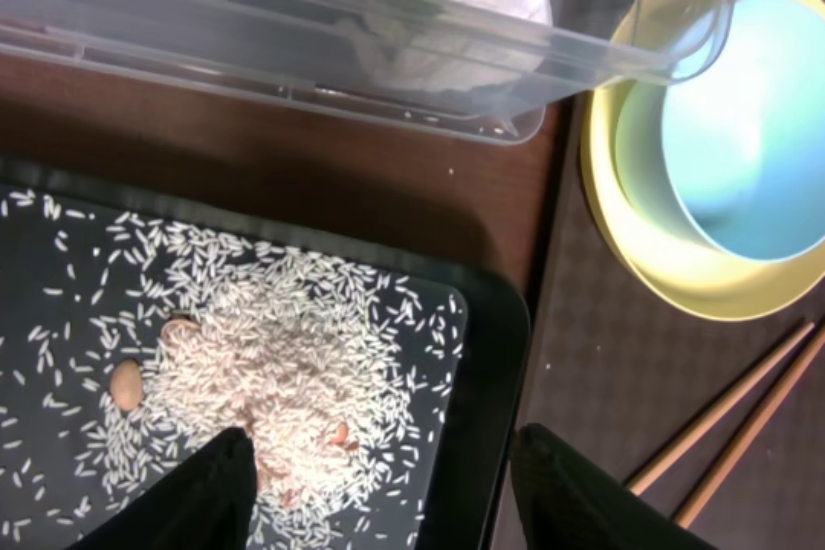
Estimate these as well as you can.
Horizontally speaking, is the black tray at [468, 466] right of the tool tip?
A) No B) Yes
B
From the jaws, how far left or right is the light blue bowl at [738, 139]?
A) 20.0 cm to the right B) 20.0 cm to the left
A
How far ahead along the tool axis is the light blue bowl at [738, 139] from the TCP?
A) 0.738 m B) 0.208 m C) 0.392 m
B
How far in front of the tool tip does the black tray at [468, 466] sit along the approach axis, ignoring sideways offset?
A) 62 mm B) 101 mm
B
